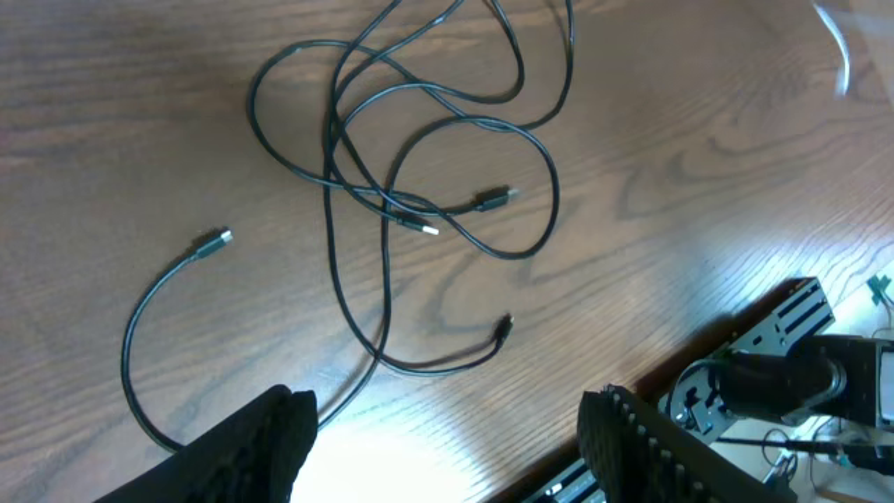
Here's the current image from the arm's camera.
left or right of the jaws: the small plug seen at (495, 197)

right

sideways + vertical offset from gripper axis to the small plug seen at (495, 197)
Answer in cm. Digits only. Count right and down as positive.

(4.1, 6.8)

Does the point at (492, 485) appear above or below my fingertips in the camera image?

below

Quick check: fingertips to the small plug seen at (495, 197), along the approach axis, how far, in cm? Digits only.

32.8

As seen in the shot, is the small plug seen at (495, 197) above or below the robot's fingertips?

above

